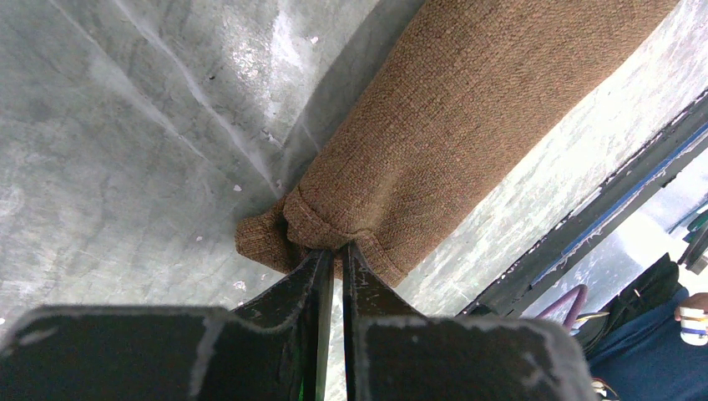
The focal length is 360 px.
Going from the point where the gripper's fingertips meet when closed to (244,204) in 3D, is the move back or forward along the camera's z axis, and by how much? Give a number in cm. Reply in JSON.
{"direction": "back", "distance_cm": 2.5}

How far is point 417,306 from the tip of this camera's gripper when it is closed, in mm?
126

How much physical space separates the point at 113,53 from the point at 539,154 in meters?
0.204

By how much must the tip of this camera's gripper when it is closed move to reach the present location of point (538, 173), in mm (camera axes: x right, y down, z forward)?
(120, -35, 70)

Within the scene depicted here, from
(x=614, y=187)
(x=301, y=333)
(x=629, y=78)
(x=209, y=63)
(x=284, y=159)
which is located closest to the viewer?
(x=301, y=333)

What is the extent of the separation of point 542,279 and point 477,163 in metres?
0.272

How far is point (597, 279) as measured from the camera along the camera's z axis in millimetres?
493

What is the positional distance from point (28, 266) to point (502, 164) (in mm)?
155

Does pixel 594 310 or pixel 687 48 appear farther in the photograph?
pixel 594 310

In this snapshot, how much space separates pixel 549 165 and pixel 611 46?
0.111 m

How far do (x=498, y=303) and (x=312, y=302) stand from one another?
290 mm

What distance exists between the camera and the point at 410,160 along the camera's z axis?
0.115 m

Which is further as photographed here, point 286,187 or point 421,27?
point 286,187

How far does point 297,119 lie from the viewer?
0.115 metres

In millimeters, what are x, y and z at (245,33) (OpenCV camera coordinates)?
(-28, -43, 92)

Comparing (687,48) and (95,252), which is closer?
(95,252)

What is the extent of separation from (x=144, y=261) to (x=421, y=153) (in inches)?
3.82

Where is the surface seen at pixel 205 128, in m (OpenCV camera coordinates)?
(-0.042, -0.021, 0.102)

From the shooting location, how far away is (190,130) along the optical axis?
0.328 feet

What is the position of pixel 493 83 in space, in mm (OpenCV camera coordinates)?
(43, -36, 109)

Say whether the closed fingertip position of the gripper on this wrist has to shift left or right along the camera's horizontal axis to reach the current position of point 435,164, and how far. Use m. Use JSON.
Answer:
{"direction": "right", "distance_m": 0.033}

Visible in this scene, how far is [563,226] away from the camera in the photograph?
0.297m

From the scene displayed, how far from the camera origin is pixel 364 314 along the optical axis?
74mm

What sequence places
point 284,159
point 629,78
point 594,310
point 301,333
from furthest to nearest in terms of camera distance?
point 594,310 > point 629,78 > point 284,159 > point 301,333

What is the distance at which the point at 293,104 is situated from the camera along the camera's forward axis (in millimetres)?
110

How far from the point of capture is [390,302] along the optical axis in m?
0.082

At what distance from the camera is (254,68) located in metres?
0.098
